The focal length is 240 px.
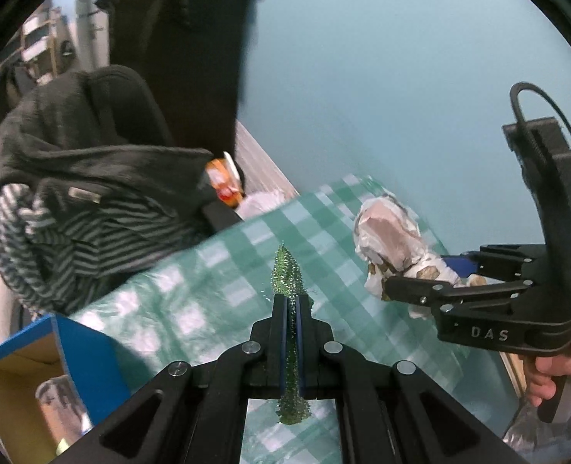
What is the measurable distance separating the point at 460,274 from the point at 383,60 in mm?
399

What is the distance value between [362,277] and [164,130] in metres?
0.405

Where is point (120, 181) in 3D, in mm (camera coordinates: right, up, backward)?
(-272, 85, -317)

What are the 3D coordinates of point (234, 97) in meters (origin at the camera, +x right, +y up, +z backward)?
(-0.216, 0.572, -0.878)

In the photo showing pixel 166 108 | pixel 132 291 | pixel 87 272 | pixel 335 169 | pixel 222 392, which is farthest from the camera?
pixel 166 108

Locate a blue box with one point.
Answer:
(85,350)

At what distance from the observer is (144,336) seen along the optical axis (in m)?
0.229

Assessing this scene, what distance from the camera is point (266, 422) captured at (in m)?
0.201

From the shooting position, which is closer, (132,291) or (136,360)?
(136,360)

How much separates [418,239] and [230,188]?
2.562 feet

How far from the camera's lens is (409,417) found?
0.043 meters

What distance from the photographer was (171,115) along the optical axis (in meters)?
0.778

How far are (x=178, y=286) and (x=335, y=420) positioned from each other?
255 millimetres

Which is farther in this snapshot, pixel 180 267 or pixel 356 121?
pixel 356 121

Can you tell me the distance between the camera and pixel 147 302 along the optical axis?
252 millimetres

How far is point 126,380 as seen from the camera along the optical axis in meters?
0.192

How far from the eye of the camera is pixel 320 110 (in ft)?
1.761

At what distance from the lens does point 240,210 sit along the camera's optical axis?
78.7cm
